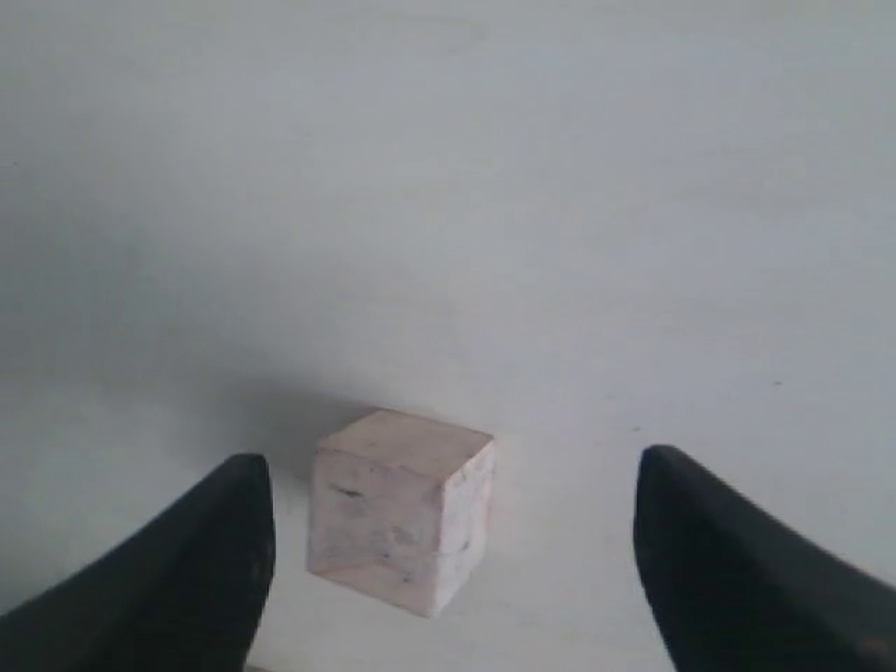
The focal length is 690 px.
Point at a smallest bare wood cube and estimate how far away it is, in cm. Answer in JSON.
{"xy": [402, 482], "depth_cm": 17.5}
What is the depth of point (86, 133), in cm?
25.8
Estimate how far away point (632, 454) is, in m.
0.188
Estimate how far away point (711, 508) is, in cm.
9.1
